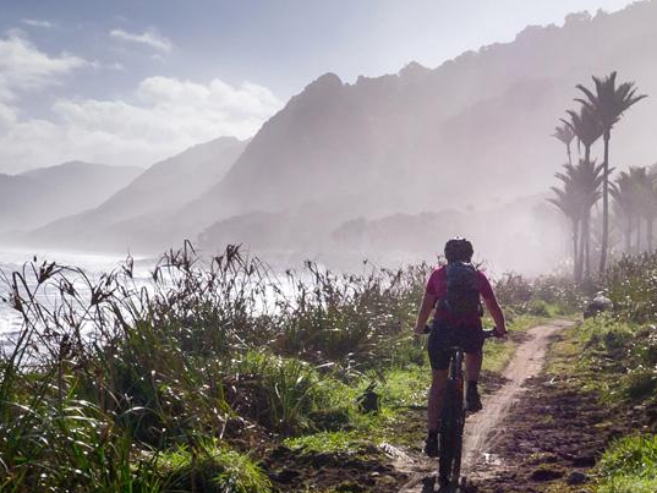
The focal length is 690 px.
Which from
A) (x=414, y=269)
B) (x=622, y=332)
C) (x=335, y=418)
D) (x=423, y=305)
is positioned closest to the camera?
(x=423, y=305)

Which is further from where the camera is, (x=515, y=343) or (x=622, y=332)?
(x=515, y=343)

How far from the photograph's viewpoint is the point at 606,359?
1141 cm

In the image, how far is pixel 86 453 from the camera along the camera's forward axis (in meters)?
3.75

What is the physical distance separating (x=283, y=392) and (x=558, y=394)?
420cm

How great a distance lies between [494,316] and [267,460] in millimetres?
2445

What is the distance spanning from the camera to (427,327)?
6.43 metres

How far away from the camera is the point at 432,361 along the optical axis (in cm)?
618

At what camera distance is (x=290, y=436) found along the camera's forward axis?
23.3 feet

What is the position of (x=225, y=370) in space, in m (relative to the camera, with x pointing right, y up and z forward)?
(-1.12, -1.35, 7.58)

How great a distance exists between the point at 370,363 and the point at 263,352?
325 cm

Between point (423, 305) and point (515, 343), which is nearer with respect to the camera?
point (423, 305)

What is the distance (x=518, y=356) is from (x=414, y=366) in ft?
10.2

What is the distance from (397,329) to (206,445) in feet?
28.4

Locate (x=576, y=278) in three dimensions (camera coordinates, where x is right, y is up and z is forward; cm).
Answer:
(1508, -193, 4138)

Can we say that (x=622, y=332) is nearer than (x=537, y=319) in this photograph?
Yes

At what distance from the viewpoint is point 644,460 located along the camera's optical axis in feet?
18.5

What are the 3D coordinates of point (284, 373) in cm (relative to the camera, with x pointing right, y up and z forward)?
(-49, -142, 775)

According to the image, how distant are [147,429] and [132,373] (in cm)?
53

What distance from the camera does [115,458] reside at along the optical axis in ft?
12.7

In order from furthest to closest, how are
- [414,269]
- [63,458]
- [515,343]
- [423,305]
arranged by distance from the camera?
[414,269] → [515,343] → [423,305] → [63,458]

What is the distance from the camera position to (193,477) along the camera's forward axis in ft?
14.7

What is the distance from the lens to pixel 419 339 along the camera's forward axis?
1312cm
